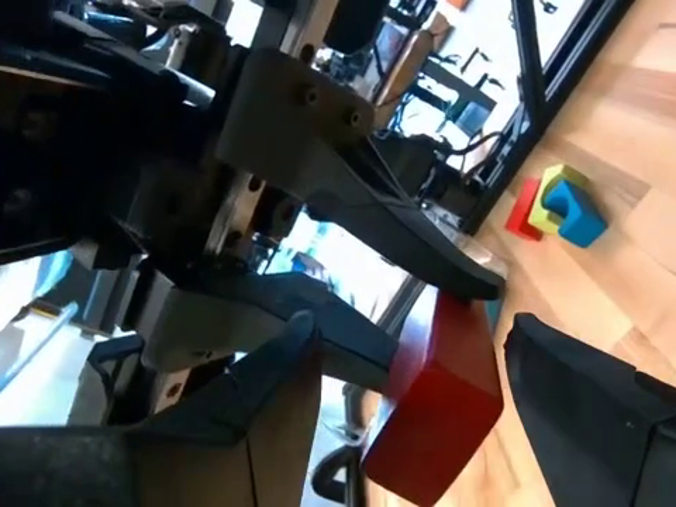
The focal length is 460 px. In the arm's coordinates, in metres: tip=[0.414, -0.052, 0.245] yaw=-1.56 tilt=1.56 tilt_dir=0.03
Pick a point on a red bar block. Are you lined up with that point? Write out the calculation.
Red bar block: at (517, 226)
Where the gripper would land, going straight down: (412, 337)
Error right in the picture ≈ -0.002 m
Error up in the picture ≈ 0.365 m
Picture right, in the arm's axes = (cos(yaw), sin(yaw)) = (cos(-1.56), sin(-1.56)) = (0.011, -1.000)
Picture up, in the arm's axes = (-sin(yaw), cos(yaw)) = (1.000, 0.011)
Move = error right · picture right + error up · picture up = -0.002 · (0.011, -1.000) + 0.365 · (1.000, 0.011) = (0.365, 0.006) m
Goal = tip + move = (0.414, -0.052) + (0.365, 0.006) = (0.779, -0.046) m
Length of the move = √(0.365² + 0.006²) = 0.365 m
Lined up (within 0.02 m)? 0.365 ≥ 0.02, so no
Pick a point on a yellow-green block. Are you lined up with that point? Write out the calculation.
Yellow-green block: at (545, 218)
Where the gripper would land, going straight down: (412, 337)
Error right in the picture ≈ 0.021 m
Error up in the picture ≈ 0.325 m
Picture right, in the arm's axes = (cos(yaw), sin(yaw)) = (cos(-1.56), sin(-1.56)) = (0.011, -1.000)
Picture up, in the arm's axes = (-sin(yaw), cos(yaw)) = (1.000, 0.011)
Move = error right · picture right + error up · picture up = 0.021 · (0.011, -1.000) + 0.325 · (1.000, 0.011) = (0.325, -0.017) m
Goal = tip + move = (0.414, -0.052) + (0.325, -0.017) = (0.739, -0.069) m
Length of the move = √(0.325² + (-0.017)²) = 0.325 m
Lined up (within 0.02 m)? 0.325 ≥ 0.02, so no
